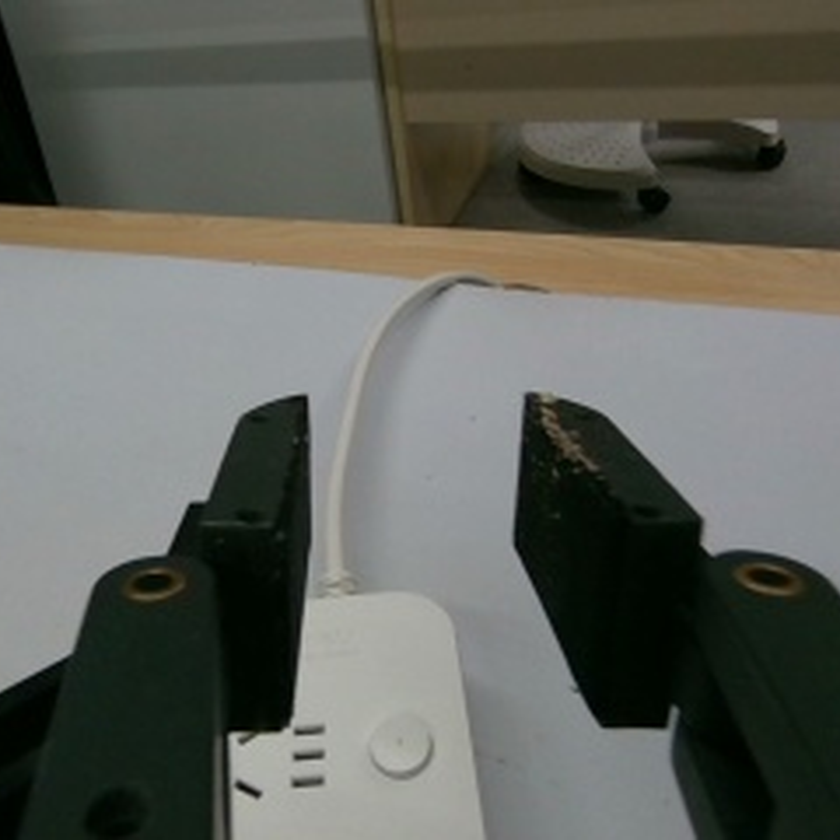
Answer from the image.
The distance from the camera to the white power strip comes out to 0.17 meters.
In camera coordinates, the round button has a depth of 0.18 meters.
